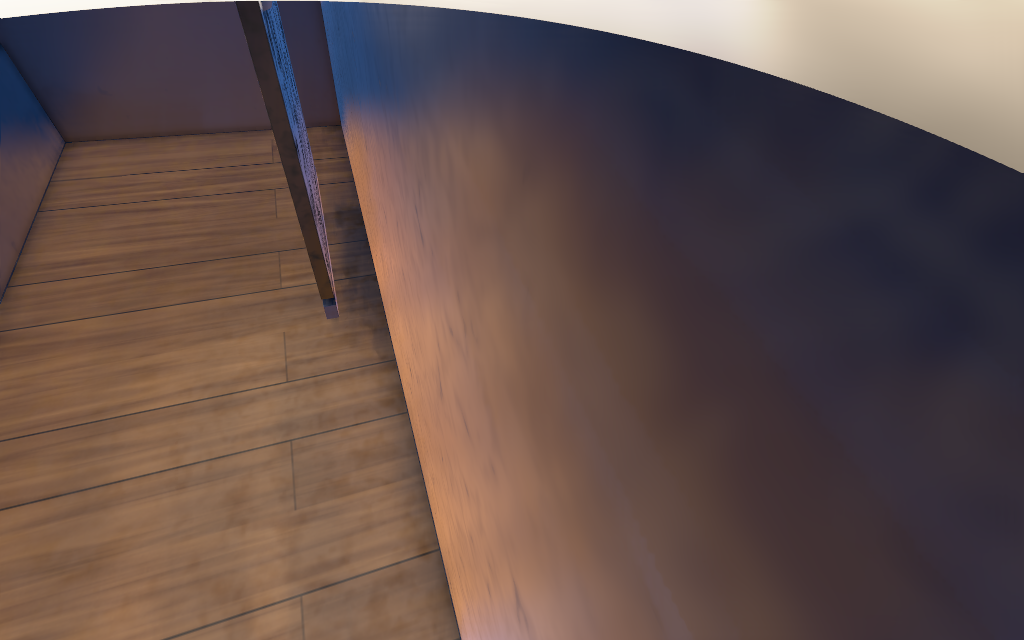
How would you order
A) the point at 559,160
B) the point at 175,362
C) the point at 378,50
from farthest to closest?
1. the point at 175,362
2. the point at 378,50
3. the point at 559,160

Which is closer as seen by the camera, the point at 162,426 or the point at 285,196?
the point at 162,426

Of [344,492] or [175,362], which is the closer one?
[344,492]

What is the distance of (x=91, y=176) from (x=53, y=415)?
0.758 m

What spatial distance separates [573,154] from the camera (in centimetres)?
10.1

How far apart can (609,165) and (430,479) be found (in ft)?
2.223

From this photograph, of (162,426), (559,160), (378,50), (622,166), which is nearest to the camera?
(622,166)

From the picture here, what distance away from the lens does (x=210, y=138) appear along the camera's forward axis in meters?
1.440

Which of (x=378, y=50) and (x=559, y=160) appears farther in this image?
(x=378, y=50)

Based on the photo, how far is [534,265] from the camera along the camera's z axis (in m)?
0.135

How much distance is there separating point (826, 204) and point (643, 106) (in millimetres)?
36

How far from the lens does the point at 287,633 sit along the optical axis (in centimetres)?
68.6

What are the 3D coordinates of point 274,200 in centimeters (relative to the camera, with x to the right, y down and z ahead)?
(-64.3, -32.3, 129.0)

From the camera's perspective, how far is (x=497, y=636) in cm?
34.4

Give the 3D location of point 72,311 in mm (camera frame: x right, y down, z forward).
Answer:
(-916, -18, 994)

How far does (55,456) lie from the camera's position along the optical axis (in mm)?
806

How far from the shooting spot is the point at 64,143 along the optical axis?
1.345 meters

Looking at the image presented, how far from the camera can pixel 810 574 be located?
0.062 m

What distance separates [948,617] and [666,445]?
0.145 ft

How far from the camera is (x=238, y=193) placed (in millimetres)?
1292

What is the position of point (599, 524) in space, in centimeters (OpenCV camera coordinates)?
(2.3, 5.4, 12.6)

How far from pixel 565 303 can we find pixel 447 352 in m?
0.208

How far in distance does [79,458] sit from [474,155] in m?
1.004
